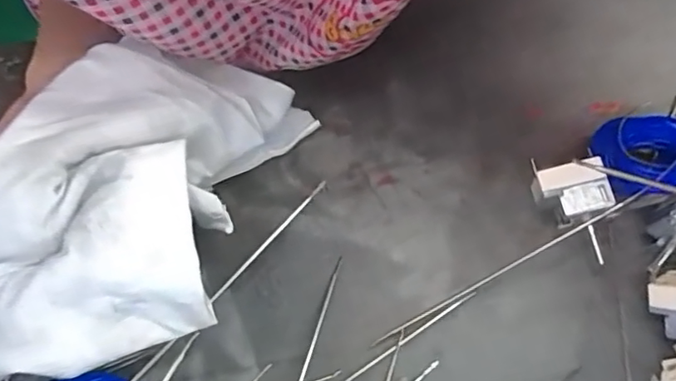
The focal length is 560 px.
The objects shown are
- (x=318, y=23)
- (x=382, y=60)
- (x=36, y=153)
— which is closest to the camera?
(x=36, y=153)

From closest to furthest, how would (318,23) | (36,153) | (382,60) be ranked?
(36,153) < (318,23) < (382,60)

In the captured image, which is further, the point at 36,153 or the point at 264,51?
the point at 264,51

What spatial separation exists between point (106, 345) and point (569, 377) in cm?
23.9

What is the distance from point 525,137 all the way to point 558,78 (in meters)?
0.054

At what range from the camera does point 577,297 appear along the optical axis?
0.316m

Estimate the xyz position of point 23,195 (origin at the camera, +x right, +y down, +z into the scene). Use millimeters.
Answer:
(-135, 3, 248)

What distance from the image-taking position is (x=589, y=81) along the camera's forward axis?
0.370 metres

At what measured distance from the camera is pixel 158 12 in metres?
0.286

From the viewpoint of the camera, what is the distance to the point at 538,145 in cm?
34.8

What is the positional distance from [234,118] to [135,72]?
5.6 centimetres

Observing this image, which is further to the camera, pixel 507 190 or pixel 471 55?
pixel 471 55

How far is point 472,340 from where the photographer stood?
30.8 cm

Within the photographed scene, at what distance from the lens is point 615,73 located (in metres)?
0.369

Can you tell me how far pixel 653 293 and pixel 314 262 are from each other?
0.186 meters

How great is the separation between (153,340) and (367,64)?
0.212 meters

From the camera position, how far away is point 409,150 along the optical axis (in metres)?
0.352

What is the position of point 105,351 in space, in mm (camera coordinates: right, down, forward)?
(-104, 73, 252)

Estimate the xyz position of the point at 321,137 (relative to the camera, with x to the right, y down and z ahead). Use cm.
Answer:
(-1.0, -3.2, 35.3)

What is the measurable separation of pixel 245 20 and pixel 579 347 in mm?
262

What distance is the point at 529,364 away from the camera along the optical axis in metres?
0.304

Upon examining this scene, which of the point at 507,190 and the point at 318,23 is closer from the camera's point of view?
the point at 318,23

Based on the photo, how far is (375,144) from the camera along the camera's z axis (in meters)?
0.354
